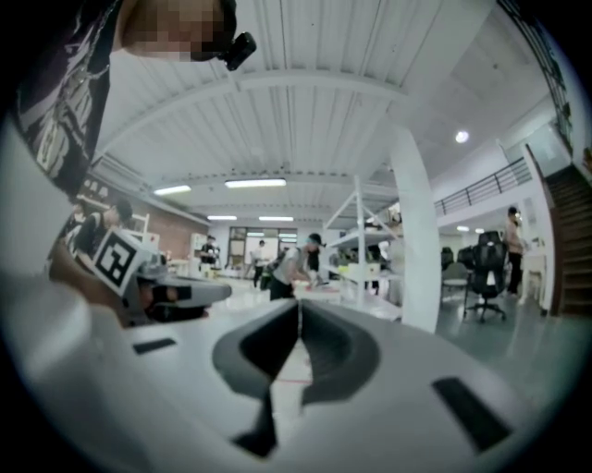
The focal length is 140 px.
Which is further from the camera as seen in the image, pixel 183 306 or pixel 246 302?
pixel 246 302

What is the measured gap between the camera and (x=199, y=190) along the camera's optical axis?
3414mm

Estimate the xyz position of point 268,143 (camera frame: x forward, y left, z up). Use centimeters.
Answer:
(195.5, 49.3, 142.3)

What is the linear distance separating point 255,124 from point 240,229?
378.9cm

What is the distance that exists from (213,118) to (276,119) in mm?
883

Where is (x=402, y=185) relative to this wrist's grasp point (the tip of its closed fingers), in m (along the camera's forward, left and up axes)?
(1.031, -1.018, 0.522)

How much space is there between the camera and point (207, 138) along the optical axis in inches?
67.41

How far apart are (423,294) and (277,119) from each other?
2.49 meters

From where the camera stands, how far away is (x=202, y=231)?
5.43 metres

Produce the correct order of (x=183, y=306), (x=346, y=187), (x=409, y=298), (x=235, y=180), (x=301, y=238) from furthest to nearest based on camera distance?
(x=301, y=238) → (x=346, y=187) → (x=235, y=180) → (x=409, y=298) → (x=183, y=306)

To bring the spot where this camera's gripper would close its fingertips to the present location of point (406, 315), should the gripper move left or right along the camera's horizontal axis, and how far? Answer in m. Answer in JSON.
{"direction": "right", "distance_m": 0.967}

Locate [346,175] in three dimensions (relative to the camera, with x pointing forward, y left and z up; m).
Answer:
(2.724, -0.985, 1.206)

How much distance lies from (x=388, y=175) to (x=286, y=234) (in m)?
4.00

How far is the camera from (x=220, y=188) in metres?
3.41

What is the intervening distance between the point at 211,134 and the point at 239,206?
311.2 cm

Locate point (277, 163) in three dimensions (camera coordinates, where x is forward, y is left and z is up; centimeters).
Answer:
(244.2, 41.2, 132.6)

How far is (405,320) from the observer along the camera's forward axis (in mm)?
948

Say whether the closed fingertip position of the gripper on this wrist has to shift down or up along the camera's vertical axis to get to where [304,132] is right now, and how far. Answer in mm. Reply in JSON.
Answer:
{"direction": "up", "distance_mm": 1501}

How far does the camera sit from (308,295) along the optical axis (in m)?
1.59

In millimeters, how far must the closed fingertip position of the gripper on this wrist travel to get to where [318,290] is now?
1775

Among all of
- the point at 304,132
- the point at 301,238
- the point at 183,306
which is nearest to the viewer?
the point at 183,306

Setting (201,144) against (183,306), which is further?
(201,144)

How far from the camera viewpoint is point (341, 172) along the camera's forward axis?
264.8 centimetres

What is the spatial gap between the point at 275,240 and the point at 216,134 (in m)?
3.52

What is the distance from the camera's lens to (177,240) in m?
4.23

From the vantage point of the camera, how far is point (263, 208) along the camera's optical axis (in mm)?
4609

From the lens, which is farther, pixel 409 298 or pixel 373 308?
pixel 373 308
